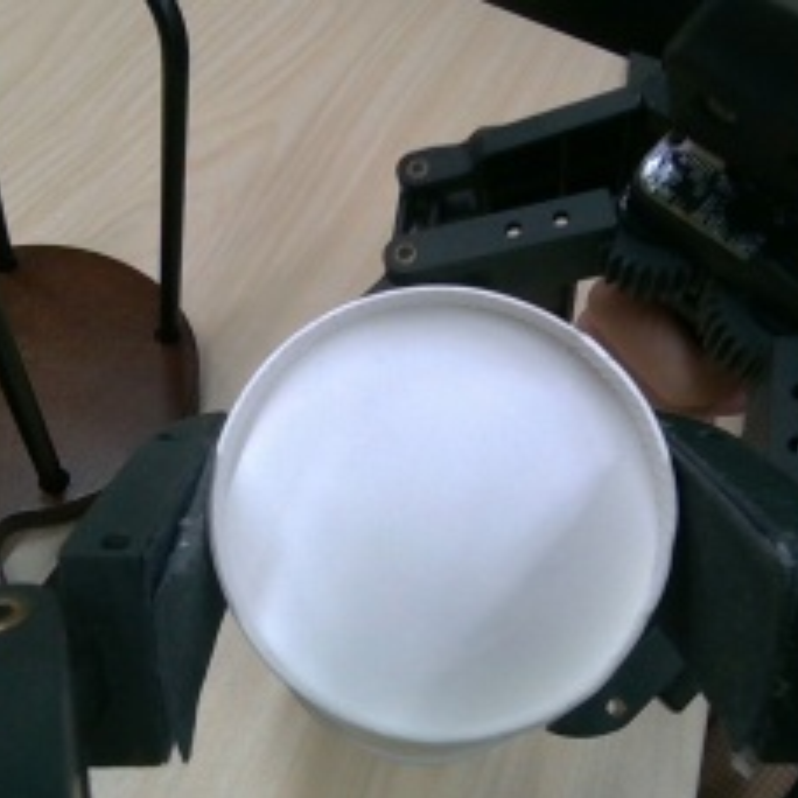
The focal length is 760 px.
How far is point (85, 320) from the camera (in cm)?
25.4
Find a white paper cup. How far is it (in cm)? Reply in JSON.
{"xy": [446, 484], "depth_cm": 8.6}
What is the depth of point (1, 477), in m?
0.217
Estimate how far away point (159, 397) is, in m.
0.242
